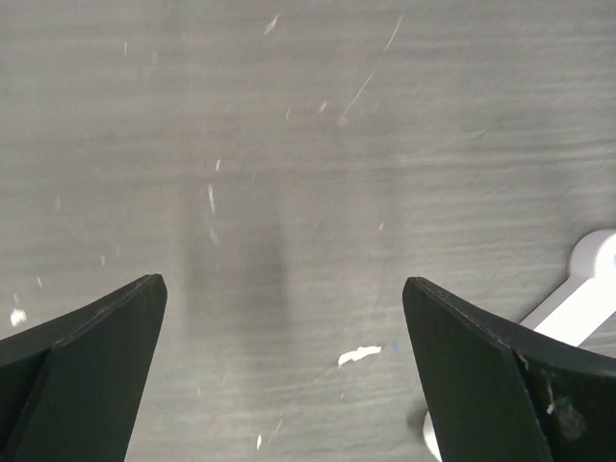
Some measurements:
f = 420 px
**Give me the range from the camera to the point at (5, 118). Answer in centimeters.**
28.0 cm

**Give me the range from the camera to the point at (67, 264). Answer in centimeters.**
27.7 cm

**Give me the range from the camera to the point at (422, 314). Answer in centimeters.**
13.1 cm

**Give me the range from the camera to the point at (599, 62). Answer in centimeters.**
33.3 cm

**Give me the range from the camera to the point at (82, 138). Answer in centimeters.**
28.5 cm

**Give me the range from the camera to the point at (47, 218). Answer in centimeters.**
27.8 cm

